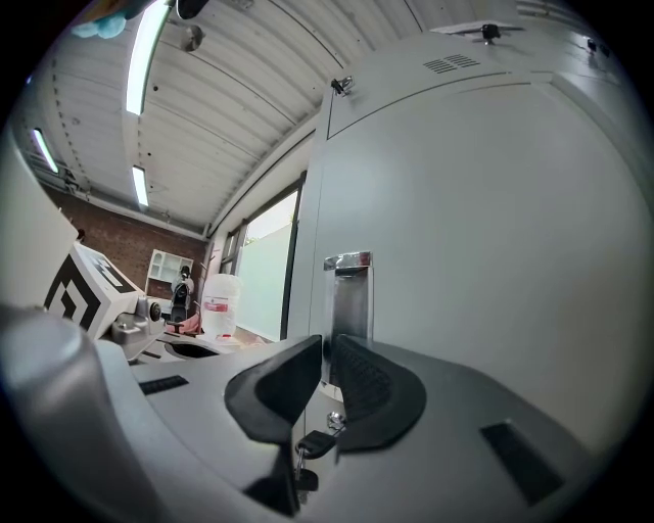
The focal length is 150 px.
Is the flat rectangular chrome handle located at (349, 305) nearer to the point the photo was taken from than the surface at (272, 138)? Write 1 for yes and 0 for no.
1
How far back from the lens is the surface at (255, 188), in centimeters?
185.6 cm
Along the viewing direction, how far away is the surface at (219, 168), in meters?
1.752 m
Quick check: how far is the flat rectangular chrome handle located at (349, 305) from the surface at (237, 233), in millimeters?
3352 mm
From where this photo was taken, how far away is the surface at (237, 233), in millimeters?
2837 mm
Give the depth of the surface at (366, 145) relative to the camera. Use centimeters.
13.3 cm
